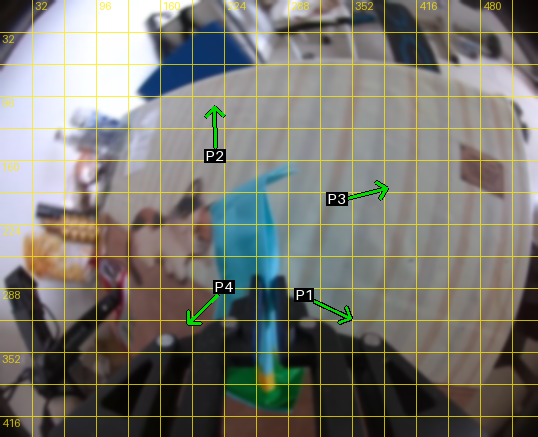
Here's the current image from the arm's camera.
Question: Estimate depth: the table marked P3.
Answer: 21.3 cm

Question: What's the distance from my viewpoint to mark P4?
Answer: 31.0 cm

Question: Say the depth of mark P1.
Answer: 21.2 cm

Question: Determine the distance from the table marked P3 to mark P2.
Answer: 35.2 cm

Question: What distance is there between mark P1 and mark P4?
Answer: 25.6 cm

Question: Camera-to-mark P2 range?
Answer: 36.3 cm

